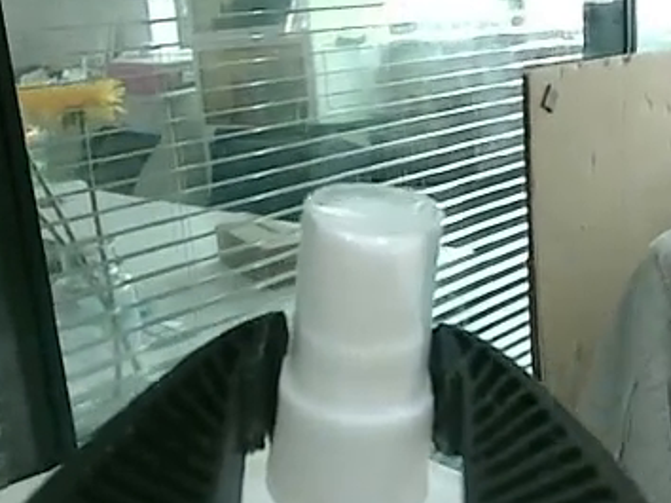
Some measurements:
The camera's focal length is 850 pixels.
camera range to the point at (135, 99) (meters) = 0.77
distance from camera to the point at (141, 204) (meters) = 0.79
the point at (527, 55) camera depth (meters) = 1.16
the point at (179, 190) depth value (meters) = 0.82
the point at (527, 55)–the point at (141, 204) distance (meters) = 0.62
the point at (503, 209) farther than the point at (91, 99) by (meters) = 0.41
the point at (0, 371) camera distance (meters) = 0.72
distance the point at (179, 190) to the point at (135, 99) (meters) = 0.09
